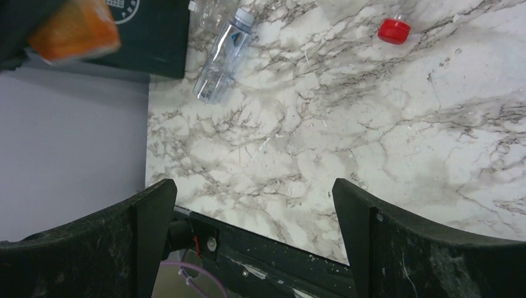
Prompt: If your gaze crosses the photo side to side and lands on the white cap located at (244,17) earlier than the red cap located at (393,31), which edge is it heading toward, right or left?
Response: Right

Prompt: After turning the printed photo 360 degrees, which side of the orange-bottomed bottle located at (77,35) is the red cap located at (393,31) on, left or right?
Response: Right

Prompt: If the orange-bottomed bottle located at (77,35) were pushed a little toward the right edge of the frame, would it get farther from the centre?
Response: No

